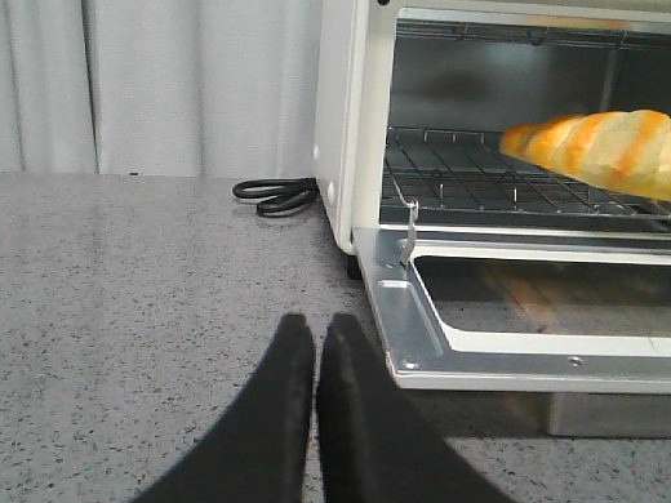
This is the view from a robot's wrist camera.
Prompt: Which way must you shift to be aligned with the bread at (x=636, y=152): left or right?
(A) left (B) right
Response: (B)

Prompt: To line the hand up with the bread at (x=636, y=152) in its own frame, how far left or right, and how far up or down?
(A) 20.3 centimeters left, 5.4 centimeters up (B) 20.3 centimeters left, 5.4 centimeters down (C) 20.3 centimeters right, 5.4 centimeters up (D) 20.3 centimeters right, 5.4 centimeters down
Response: (D)

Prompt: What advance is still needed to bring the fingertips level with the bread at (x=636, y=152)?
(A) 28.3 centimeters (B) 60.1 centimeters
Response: (A)

